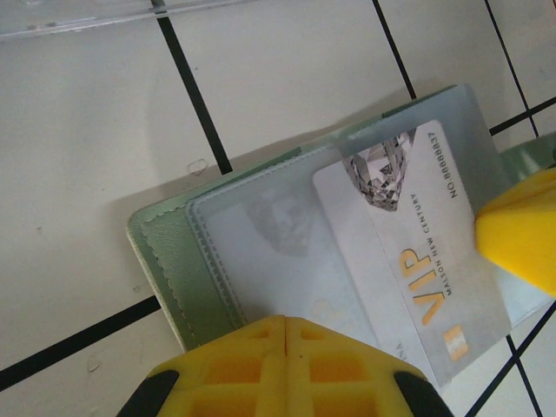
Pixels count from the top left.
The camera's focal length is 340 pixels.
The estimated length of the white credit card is eight centimetres.
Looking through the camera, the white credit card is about eleven centimetres away.
